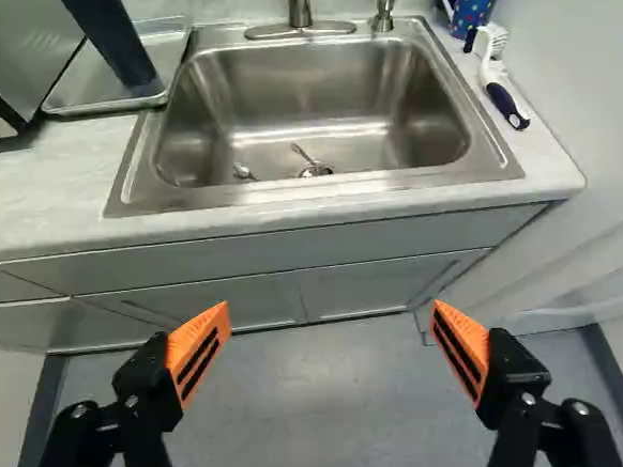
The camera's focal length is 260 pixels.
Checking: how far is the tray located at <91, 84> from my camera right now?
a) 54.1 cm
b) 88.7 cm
a
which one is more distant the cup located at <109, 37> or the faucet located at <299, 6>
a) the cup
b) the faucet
b
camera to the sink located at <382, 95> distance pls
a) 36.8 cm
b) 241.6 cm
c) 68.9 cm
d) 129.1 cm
c
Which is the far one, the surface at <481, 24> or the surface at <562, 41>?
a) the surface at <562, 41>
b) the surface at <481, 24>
b
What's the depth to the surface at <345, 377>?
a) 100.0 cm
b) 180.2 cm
a
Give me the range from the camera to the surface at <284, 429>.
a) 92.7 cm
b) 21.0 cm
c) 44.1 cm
a
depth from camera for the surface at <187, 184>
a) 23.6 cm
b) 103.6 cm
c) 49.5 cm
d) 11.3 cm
c
